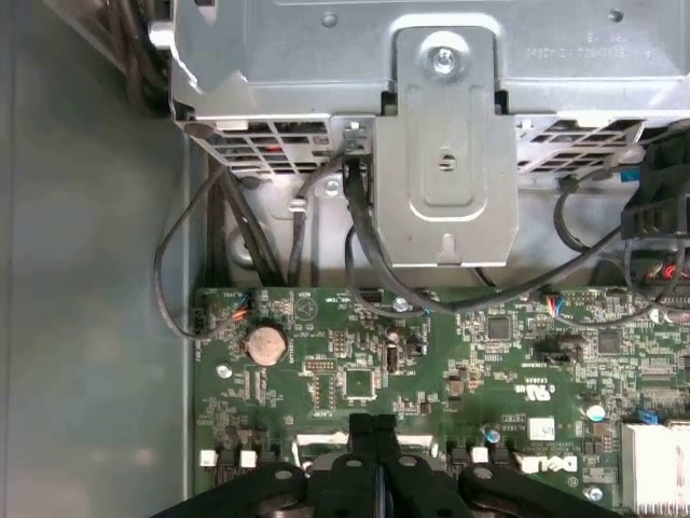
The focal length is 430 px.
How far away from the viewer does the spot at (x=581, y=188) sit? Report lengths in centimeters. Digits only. 24.2
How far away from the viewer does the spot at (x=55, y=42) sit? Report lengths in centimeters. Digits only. 13.0
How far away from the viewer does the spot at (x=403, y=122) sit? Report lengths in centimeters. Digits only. 14.8
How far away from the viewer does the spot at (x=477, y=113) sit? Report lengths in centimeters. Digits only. 14.7
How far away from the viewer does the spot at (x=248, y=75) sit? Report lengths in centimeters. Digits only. 15.0
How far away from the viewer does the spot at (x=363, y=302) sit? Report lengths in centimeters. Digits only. 22.7
